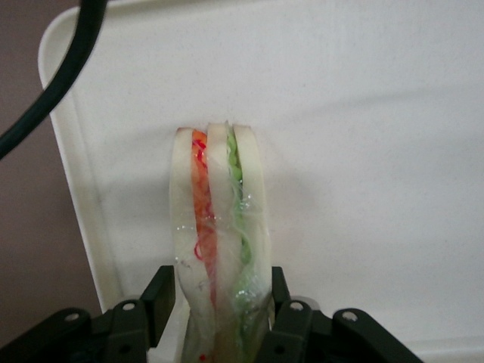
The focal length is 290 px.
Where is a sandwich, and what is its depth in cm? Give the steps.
Position in the image: (217, 227)
Endpoints: (173, 245), (270, 241)
Span in pixels = √((270 − 173)² + (245 − 241)²) = 97 px
Physical span ≈ 4.7 cm
Depth = focal length × physical span / span in pixels = 290 × 4.7 / 97 = 14.1 cm
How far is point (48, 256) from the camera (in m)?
0.21
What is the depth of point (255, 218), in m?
0.14
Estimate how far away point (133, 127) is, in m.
0.19
